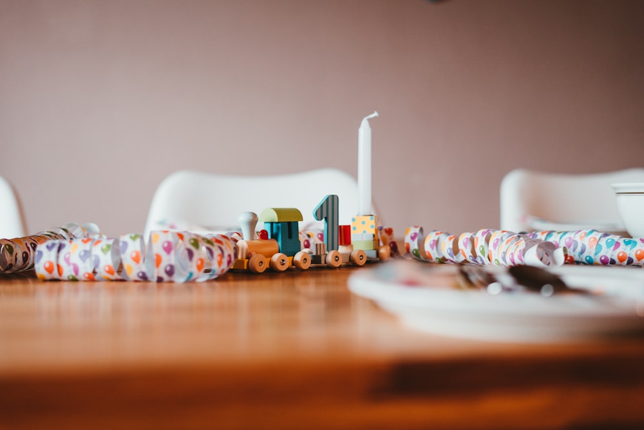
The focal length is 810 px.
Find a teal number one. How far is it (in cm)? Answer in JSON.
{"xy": [329, 220], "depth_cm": 101.0}
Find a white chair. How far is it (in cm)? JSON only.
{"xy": [245, 195], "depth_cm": 161.0}
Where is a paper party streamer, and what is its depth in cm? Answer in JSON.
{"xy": [136, 258], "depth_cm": 82.9}
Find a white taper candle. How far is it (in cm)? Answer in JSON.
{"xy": [365, 166], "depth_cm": 103.0}
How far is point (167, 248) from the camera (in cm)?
81.2
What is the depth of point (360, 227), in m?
1.034
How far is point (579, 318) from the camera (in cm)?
57.8
